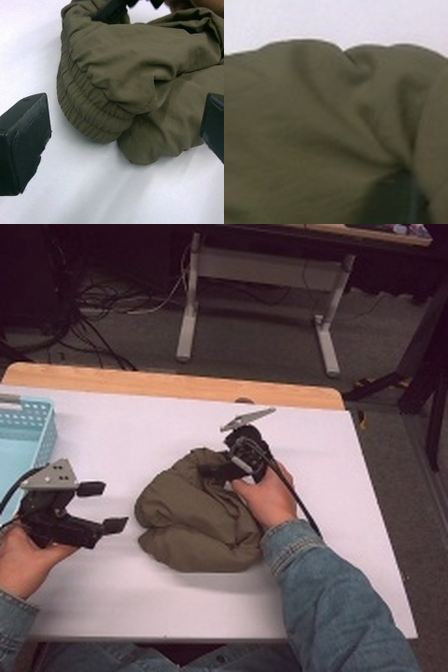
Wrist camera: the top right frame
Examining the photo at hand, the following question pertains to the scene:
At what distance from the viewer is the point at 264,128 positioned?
131 mm

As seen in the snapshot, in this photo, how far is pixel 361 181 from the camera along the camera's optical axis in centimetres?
11.6

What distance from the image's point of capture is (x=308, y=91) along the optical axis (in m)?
0.134

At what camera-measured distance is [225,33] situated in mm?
241

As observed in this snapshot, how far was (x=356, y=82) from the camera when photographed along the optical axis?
0.448 ft

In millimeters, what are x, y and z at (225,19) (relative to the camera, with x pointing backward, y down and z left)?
(-246, -40, 46)

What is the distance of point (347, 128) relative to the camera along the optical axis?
0.410 feet

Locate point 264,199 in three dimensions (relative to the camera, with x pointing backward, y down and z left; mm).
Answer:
(-118, 20, 16)

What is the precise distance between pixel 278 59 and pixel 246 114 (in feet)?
0.064

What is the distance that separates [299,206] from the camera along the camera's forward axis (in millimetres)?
115

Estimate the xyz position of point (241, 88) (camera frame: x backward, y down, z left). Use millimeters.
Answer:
(-139, -5, 23)

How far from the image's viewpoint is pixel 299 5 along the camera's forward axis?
0.235 metres

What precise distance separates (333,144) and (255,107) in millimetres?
23

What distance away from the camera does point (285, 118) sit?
130 millimetres
